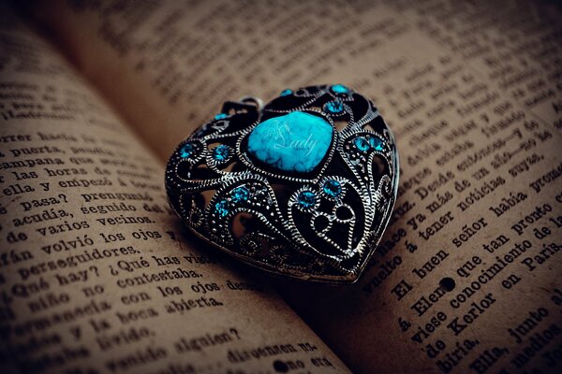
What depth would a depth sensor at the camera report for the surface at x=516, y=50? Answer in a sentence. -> Its depth is about 14.2 cm.
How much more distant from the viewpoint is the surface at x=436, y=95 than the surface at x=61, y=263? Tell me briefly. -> Something like 3.8 cm.
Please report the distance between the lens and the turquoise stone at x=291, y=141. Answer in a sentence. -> I'd estimate 10.6 cm.
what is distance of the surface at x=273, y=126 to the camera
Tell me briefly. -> 10.9 cm.
